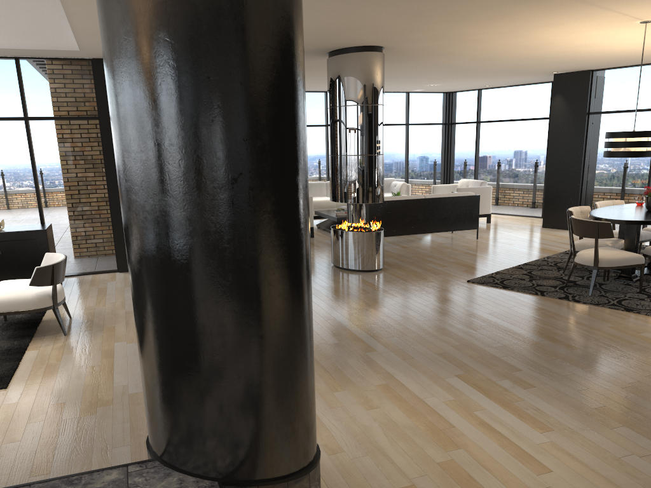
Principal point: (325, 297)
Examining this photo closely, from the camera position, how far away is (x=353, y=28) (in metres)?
5.59

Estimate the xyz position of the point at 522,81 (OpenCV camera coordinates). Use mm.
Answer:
(3877, -4260, 11024)

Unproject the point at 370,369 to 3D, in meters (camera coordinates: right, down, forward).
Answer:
(0.34, 0.53, 4.18)

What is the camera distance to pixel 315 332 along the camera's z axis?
198 inches

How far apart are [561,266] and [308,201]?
593 cm

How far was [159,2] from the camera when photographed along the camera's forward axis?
77.5 inches

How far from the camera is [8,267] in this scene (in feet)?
21.9

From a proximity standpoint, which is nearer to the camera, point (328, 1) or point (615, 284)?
point (328, 1)

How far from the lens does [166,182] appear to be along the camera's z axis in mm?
2148

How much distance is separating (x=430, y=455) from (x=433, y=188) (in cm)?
951

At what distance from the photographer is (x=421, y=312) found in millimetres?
5530

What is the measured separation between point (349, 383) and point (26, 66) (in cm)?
590

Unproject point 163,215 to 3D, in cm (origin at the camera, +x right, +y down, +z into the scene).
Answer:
(-64, -32, 220)

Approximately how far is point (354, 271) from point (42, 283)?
380cm

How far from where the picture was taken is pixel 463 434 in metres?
3.21

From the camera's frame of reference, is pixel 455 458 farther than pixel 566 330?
No

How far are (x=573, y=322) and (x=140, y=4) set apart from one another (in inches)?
176

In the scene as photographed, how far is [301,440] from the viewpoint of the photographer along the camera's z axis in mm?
2459

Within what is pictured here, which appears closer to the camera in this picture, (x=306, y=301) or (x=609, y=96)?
(x=306, y=301)

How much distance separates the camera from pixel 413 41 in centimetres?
642

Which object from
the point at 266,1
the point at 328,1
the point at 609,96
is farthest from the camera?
the point at 609,96

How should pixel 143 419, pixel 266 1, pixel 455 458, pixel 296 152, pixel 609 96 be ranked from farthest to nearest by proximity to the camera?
pixel 609 96
pixel 143 419
pixel 455 458
pixel 296 152
pixel 266 1

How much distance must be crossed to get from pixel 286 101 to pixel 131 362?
2993mm
